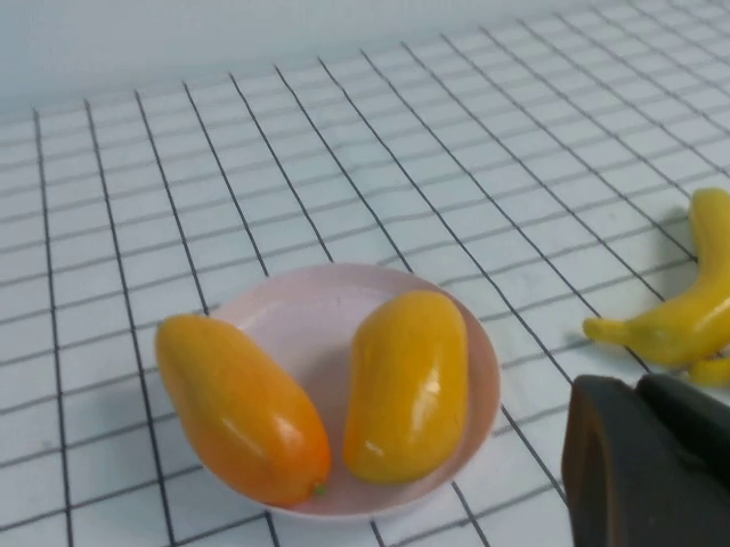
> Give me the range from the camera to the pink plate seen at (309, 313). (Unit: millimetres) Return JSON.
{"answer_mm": 440}
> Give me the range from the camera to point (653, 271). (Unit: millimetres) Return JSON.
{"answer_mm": 452}
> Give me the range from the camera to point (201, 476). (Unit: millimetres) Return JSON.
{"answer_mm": 363}
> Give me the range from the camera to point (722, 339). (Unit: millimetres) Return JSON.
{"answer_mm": 388}
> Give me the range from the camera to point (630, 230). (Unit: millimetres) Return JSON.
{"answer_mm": 482}
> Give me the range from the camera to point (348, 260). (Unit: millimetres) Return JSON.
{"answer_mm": 479}
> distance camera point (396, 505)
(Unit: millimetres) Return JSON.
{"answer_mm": 329}
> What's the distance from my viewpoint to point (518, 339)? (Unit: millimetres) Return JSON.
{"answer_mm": 418}
